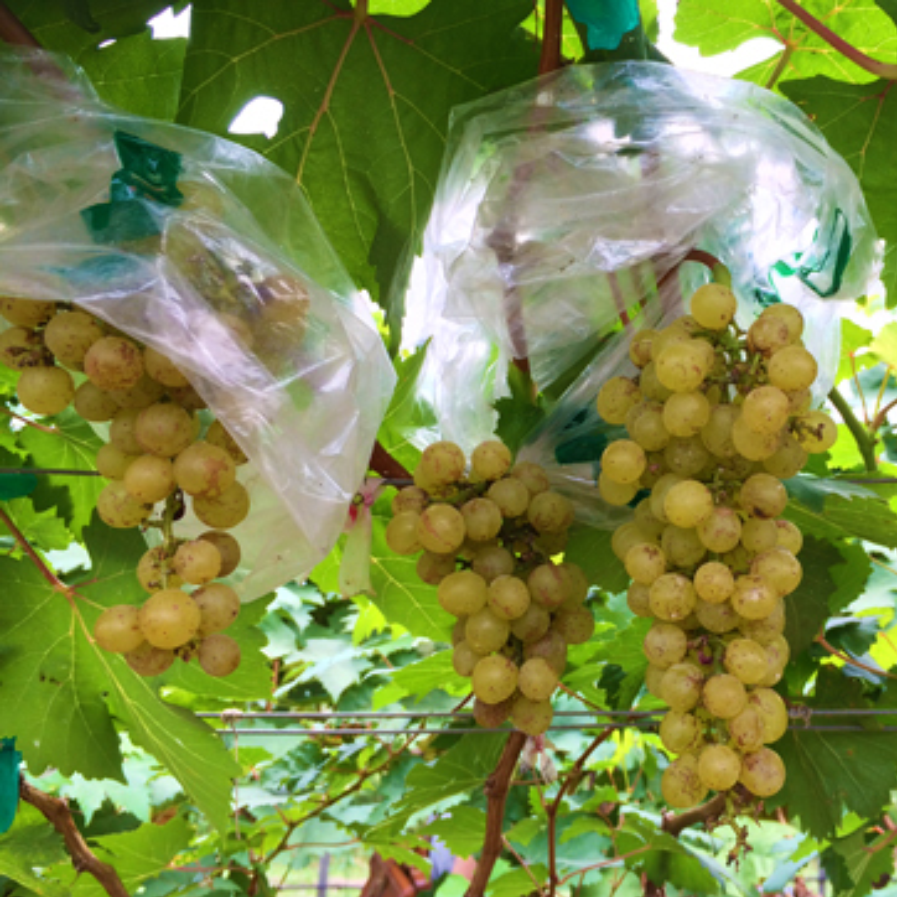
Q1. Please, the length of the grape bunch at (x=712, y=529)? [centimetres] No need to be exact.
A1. I'd say 19 cm.

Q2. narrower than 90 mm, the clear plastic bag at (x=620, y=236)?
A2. no

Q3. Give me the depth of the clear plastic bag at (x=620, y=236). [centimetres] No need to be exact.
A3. 62 cm from the camera.

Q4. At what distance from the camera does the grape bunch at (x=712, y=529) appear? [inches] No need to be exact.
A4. 22 in.

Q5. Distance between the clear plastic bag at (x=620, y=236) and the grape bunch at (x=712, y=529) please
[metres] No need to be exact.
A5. roughly 0.14 m

